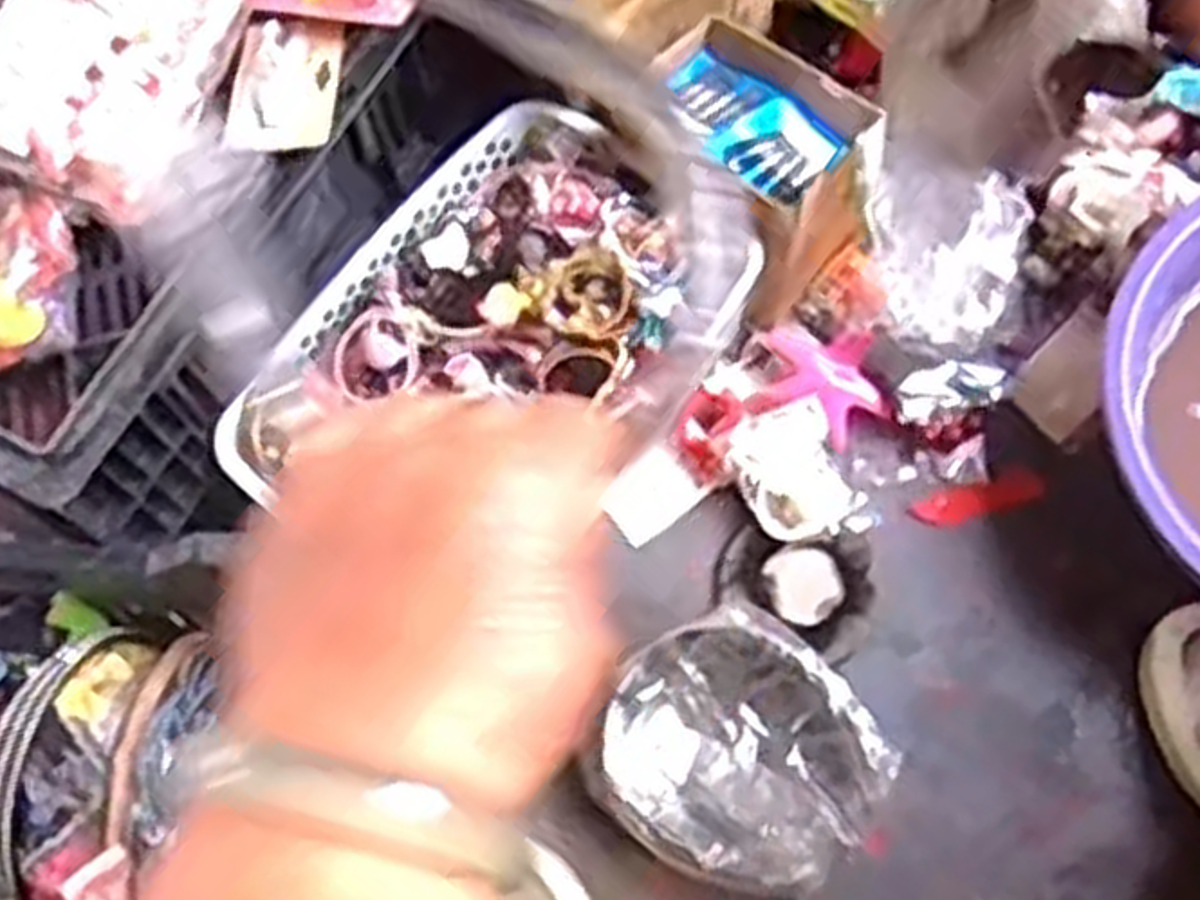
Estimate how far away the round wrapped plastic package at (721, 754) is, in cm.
79.4
